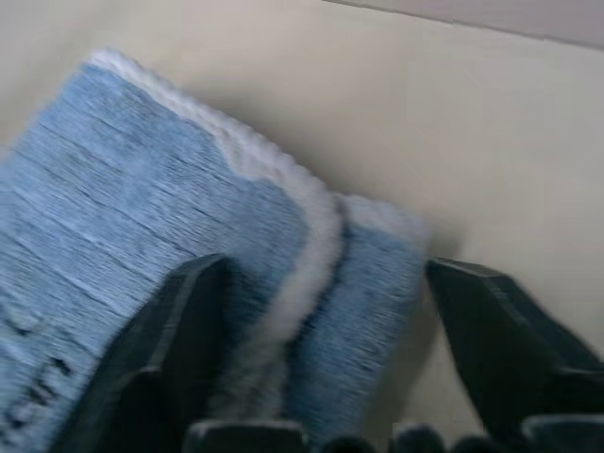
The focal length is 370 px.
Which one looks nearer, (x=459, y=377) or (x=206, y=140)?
(x=459, y=377)

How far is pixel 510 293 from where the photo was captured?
72mm

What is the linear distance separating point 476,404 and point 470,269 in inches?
1.09

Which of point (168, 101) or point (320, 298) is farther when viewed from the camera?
point (168, 101)

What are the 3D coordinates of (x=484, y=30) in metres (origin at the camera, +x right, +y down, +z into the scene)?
(0.072, -0.075, 0.143)

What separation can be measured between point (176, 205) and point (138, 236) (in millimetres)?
14

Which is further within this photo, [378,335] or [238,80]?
[238,80]

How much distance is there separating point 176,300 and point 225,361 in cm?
2.4

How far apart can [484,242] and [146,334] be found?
8.7 centimetres

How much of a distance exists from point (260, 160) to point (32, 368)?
3.30 inches

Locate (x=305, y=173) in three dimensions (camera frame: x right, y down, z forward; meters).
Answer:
(0.002, -0.015, 0.106)

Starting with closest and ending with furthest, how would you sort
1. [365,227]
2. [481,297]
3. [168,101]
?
[481,297] < [365,227] < [168,101]

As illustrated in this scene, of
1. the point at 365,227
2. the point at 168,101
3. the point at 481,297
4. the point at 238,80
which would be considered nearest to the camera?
the point at 481,297

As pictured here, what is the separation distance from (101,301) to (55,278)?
0.020 m

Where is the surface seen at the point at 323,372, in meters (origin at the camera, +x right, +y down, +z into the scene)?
(0.006, 0.033, 0.086)

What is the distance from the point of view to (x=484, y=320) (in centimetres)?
7.5

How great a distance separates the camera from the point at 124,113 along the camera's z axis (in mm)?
128

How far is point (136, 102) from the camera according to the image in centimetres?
12.8

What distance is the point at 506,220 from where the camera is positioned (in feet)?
0.345

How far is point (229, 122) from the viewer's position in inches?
4.65

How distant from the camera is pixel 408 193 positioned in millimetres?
113

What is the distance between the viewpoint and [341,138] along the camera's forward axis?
0.131 metres

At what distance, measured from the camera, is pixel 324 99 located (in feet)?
0.469
